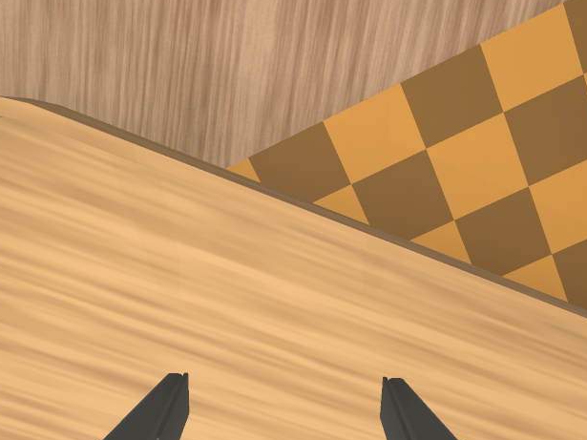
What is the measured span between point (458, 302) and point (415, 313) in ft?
0.051

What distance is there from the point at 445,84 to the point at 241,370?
0.391 feet

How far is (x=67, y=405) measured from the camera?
0.485ft

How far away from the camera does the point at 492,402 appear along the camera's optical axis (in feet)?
0.499

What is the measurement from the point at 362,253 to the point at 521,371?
0.077 meters

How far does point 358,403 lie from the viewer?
0.494 ft

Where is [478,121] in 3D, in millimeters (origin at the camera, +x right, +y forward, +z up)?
(60, 130, 32)

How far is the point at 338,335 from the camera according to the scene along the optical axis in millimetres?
144

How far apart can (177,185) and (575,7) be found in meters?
0.134

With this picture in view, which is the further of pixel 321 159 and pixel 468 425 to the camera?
pixel 468 425

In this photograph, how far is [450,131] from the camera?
13.0 cm

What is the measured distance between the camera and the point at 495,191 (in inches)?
5.33

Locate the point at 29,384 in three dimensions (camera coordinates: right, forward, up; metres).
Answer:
(-0.095, 0.145, -0.059)

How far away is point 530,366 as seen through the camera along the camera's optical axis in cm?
14.9

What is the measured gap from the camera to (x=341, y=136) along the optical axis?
130 millimetres

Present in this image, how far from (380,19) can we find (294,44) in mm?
27

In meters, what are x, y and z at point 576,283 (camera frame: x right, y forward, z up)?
(0.101, 0.144, -0.023)

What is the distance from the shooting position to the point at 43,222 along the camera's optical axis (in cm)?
13.1
